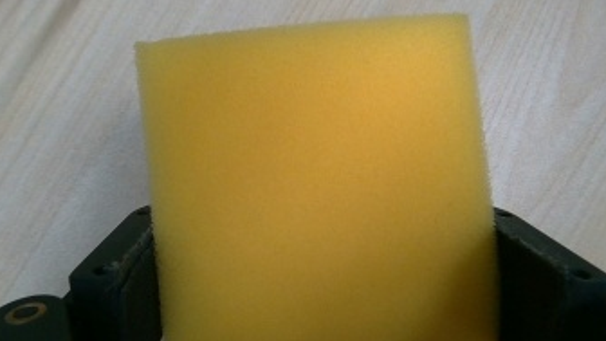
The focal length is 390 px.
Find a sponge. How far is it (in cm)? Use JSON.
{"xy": [316, 226], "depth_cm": 7.1}
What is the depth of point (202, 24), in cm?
12.1
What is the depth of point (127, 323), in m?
0.067
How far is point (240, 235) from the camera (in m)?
0.071
